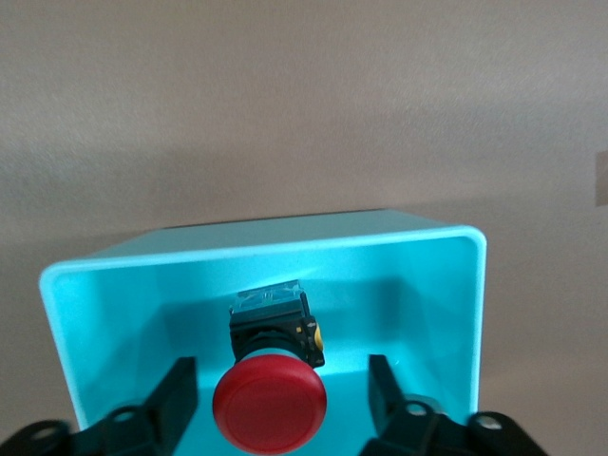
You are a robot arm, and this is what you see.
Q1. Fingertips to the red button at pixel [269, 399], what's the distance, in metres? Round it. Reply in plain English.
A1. Straight-line range from the fingertips to the red button at pixel [269, 399]: 0.05 m.

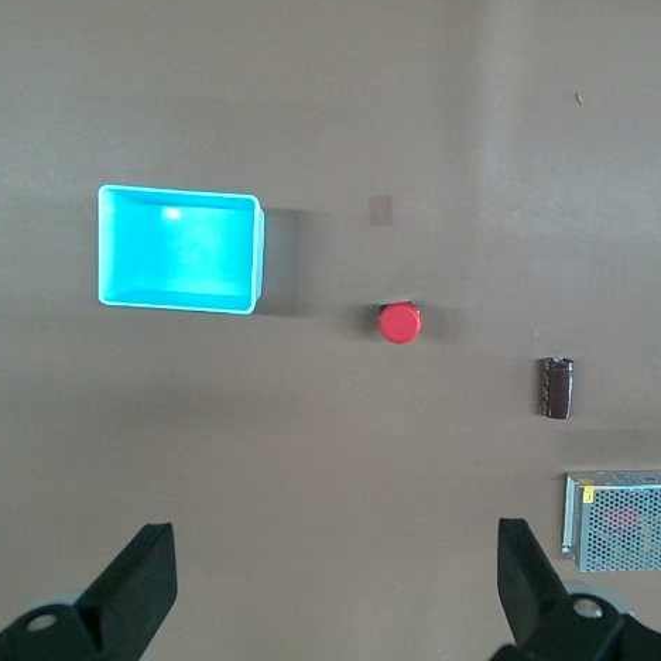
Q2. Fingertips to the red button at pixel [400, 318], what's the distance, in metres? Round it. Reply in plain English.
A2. Straight-line range from the fingertips to the red button at pixel [400, 318]: 0.35 m.

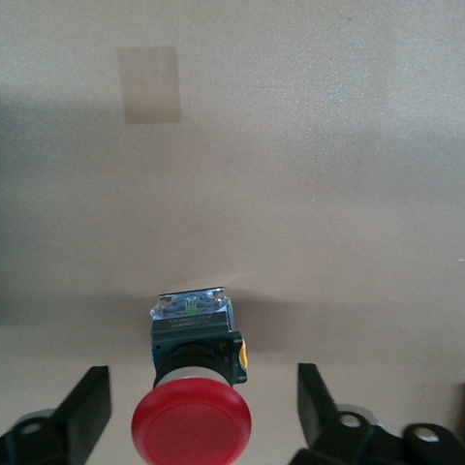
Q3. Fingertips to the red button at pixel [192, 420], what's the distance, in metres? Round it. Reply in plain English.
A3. Straight-line range from the fingertips to the red button at pixel [192, 420]: 0.05 m.

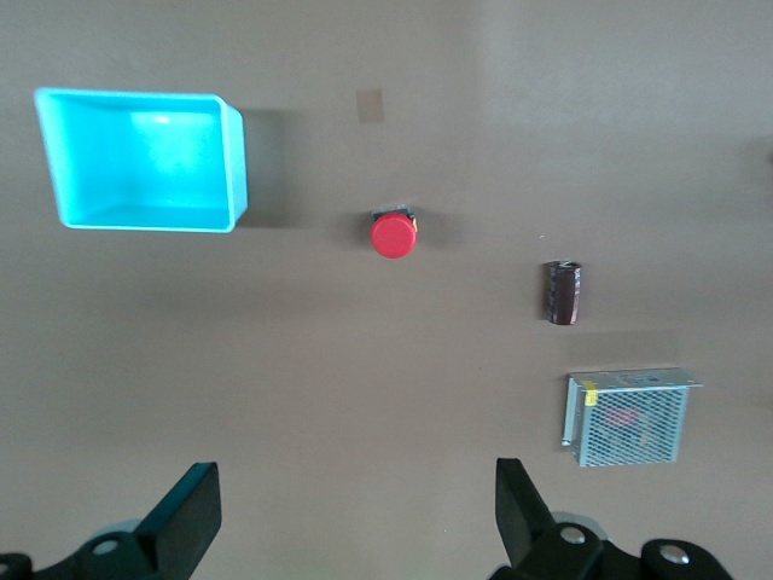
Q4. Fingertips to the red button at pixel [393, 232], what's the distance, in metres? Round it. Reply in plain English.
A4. Straight-line range from the fingertips to the red button at pixel [393, 232]: 0.26 m.

